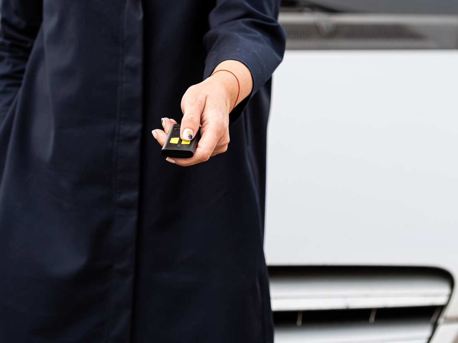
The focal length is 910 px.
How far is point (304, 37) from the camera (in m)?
2.40
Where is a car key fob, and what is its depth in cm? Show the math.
Location: (179, 144)
Edges: (162, 146), (198, 144)
Span in pixels = sqrt((198 - 162)^2 + (146 - 144)^2) = 36 px
Actual span: about 5.0 cm
Distance from the camera = focal length * actual span / span in pixels = 910 * 5.0 / 36 = 126.4 cm
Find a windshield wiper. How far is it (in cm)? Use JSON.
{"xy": [305, 3], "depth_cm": 261.3}
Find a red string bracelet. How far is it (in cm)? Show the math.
Location: (237, 82)
Edges: (223, 69), (237, 102)
Span in pixels = sqrt((237 - 223)^2 + (102 - 69)^2) = 36 px
Actual span: about 5.7 cm
Distance from the camera = focal length * actual span / span in pixels = 910 * 5.7 / 36 = 144.1 cm
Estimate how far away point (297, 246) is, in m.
1.98
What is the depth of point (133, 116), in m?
1.58
